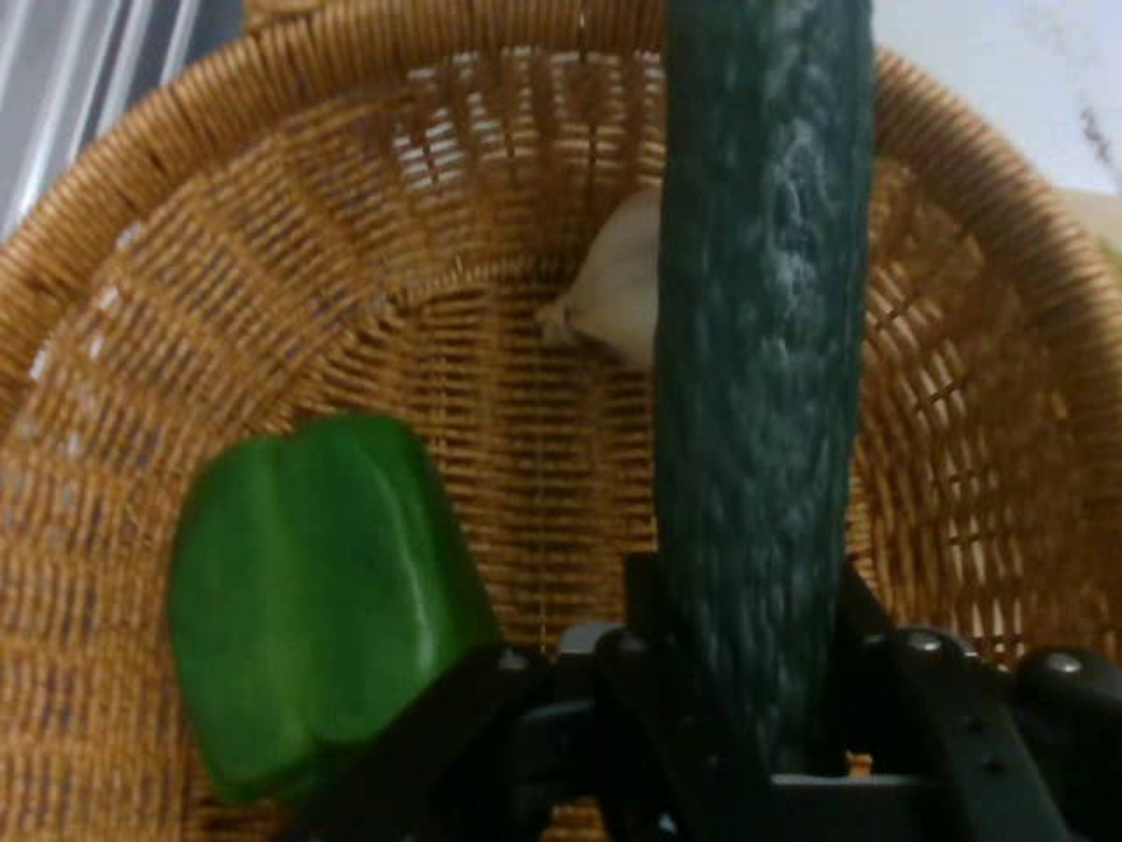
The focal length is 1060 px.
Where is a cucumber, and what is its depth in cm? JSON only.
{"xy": [768, 78], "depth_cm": 13.8}
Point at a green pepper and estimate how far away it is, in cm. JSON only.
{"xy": [325, 595], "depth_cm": 21.5}
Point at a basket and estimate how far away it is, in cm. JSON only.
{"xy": [337, 220], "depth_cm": 29.2}
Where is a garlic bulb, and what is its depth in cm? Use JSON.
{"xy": [609, 306], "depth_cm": 25.9}
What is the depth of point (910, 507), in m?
0.26
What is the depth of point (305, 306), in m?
0.30
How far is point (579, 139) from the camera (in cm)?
28.1
